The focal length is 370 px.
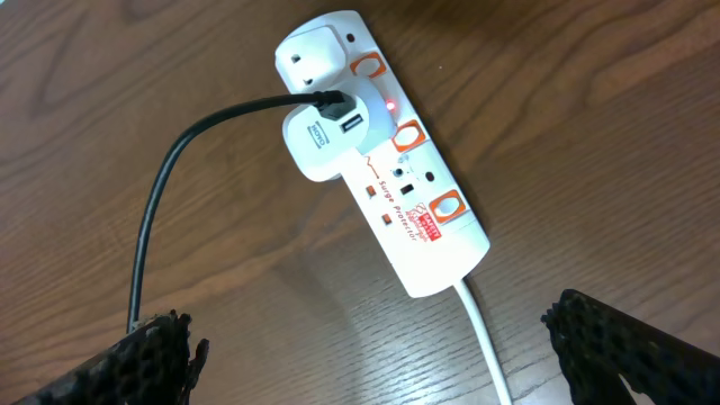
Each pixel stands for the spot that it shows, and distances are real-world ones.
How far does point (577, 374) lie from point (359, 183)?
18.5cm

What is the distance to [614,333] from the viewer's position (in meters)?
0.072

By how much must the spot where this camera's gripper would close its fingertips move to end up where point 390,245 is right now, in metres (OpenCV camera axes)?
(0.024, -0.004, 0.157)

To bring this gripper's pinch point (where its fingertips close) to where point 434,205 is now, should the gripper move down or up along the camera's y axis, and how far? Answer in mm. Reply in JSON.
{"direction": "up", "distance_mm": 32}

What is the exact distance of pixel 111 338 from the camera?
35.3 cm

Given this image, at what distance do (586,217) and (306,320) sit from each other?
222 millimetres

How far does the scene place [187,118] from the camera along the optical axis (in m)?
0.313

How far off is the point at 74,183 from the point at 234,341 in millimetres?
218

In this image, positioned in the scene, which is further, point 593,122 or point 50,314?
point 50,314

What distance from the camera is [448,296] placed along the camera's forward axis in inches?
10.68

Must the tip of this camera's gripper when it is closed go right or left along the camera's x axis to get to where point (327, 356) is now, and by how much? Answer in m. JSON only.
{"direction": "left", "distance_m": 0.023}

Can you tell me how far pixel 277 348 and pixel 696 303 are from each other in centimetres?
30.3

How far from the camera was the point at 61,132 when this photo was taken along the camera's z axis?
34.8 cm

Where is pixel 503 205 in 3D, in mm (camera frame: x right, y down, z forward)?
(104, 3, 257)

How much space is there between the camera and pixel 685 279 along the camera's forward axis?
0.767ft

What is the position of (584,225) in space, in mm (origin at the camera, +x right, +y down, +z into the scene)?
(155, 17, 246)

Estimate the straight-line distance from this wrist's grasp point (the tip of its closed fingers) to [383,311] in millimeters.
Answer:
197

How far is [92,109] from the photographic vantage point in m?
0.337

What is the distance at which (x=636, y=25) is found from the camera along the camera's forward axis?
0.755 ft

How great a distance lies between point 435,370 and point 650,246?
0.171 metres

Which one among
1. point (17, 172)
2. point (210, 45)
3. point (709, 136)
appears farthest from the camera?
point (17, 172)

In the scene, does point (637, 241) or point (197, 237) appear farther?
point (197, 237)

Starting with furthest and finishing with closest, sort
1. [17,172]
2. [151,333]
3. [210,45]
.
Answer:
[17,172]
[210,45]
[151,333]

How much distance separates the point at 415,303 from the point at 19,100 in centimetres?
42.4

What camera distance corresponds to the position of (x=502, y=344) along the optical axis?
0.867ft

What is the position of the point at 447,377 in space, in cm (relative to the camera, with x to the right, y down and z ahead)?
(6.9, 13.4, 27.6)
